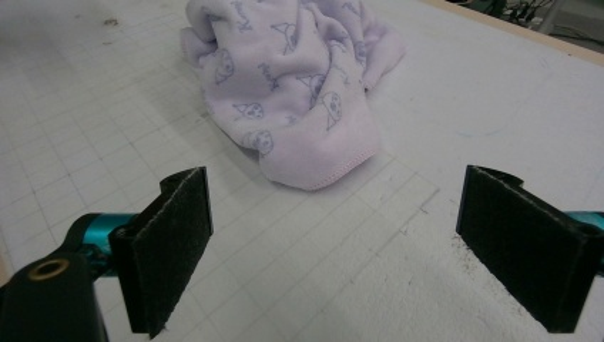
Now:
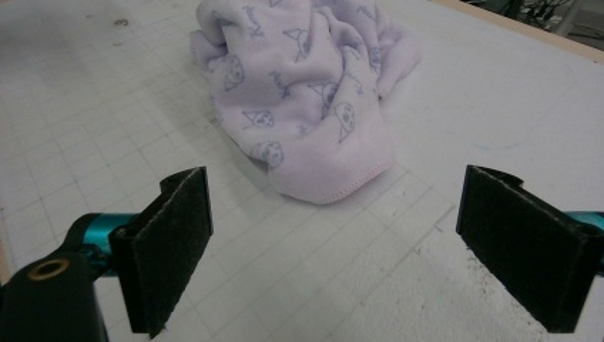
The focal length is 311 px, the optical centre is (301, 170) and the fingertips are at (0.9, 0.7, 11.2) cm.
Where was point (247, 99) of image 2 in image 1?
[237, 91]
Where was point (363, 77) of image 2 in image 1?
[350, 69]
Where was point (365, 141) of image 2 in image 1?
[352, 129]
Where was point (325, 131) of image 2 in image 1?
[313, 120]
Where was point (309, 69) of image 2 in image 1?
[297, 61]
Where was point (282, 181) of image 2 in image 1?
[273, 168]
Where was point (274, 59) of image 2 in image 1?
[263, 52]
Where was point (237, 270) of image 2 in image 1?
[230, 254]
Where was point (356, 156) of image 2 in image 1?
[344, 143]
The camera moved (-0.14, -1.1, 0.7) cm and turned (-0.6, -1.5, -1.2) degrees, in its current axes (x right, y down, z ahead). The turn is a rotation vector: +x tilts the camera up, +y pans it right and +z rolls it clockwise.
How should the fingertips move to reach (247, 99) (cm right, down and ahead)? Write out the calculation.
Same point in image 1: (237, 91)
Lens distortion: small
With the camera's turn undone = (237, 91) rotated by (0.6, 1.5, 1.2) degrees = (247, 87)
Parallax in y = 87 - 99 = -12 px
Pixels from centre = 87 - 170 = -83 px
Depth = (focal length * move down - pixels from centre * move ahead) / parallax = (311 * (-1.1) - (-83) * 0.7) / (-12) = (-342.1 - (-58.1)) / (-12) = -284 / (-12) = 23.7 cm
Right of the camera = (x - centre x) * depth / focal length = (247 - 301) * 23.7 / 311 = -4.1 cm
Down from the camera = (y - centre y) * depth / focal length = (99 - 170) * 23.7 / 311 = -5.4 cm
Offset = (right, down, depth) - fingertips = (-4.1, -5.4, 23.7) - (0.9, 0.7, 11.2) = (-5.0, -6.1, 12.5) cm
If I closed now, would that point be between the fingertips? no
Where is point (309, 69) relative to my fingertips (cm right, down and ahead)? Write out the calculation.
Same point in image 1: (297, 61)
Lens distortion: small
With the camera's turn undone = (297, 61) rotated by (0.6, 1.5, 1.2) degrees = (307, 57)
Parallax in y = 57 - 69 = -12 px
Pixels from centre = 57 - 170 = -113 px
Depth = (focal length * move down - pixels from centre * move ahead) / parallax = (311 * (-1.1) - (-113) * 0.7) / (-12) = (-342.1 - (-79.1)) / (-12) = -263 / (-12) = 21.9 cm
Right of the camera = (x - centre x) * depth / focal length = (309 - 301) * 21.9 / 311 = 0.6 cm
Down from the camera = (y - centre y) * depth / focal length = (69 - 170) * 21.9 / 311 = -7.1 cm
Offset = (right, down, depth) - fingertips = (0.6, -7.1, 21.9) - (0.9, 0.7, 11.2) = (-0.3, -7.8, 10.7) cm
If I closed now, would that point be between the fingertips? no
